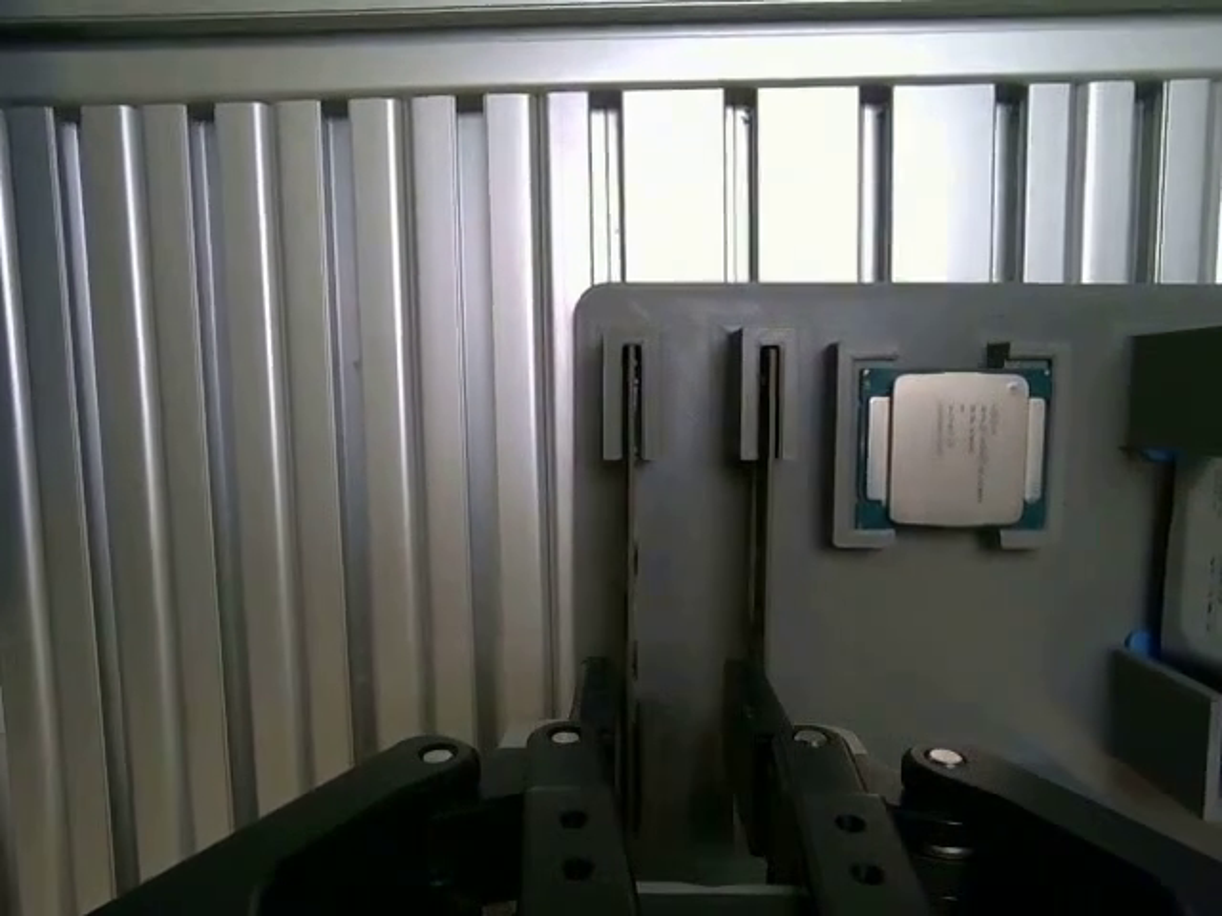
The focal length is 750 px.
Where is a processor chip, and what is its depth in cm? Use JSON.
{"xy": [957, 420], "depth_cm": 20.5}
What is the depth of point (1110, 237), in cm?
22.2
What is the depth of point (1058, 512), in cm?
20.9
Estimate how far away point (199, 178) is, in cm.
22.6
